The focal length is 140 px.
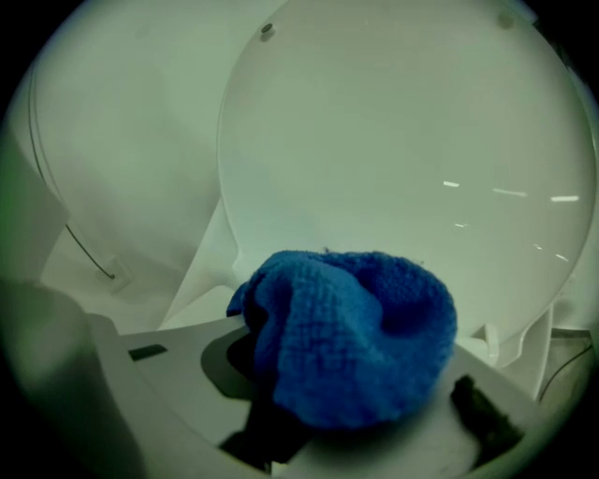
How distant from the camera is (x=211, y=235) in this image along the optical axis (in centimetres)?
16.1

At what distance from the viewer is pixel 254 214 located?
0.142m

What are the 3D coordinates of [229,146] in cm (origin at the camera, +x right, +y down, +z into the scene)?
(-7.5, -9.6, 12.4)

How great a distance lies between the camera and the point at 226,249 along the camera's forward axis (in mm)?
168

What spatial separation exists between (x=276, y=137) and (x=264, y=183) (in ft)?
0.148

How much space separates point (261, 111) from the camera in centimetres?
10.5

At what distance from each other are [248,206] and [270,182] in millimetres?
35

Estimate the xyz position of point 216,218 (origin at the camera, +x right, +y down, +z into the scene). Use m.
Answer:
(-0.103, -0.023, 0.157)

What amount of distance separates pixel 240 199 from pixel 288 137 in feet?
0.261

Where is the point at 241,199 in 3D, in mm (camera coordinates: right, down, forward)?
(-64, -40, 141)

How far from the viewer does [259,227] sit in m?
0.145

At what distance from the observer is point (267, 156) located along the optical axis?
0.120m

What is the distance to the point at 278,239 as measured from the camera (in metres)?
0.142

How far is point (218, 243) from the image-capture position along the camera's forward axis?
0.164m

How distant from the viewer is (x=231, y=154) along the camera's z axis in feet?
0.417
